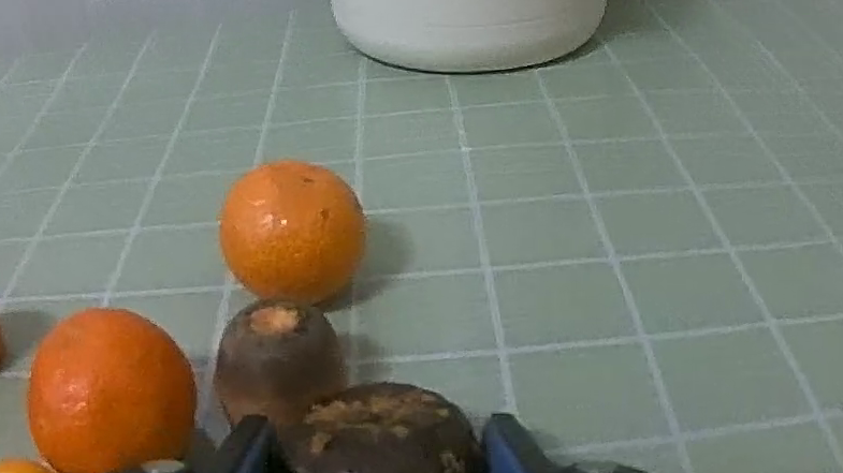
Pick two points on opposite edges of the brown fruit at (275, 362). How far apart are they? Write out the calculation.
Real size ~ 2.7 cm
Opposite edges: (216, 362), (344, 362)
Apparent size = 344 - 216 = 128 px
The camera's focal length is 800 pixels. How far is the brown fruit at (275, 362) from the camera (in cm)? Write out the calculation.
Depth = focal length * real size / apparent size = 800 * 2.7 / 128 = 16.9 cm
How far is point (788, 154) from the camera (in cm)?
25.5
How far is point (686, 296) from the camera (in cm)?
20.2
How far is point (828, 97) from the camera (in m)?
0.292
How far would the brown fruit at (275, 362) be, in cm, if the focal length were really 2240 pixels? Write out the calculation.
Depth = focal length * real size / apparent size = 2240 * 2.7 / 128 = 47.2 cm
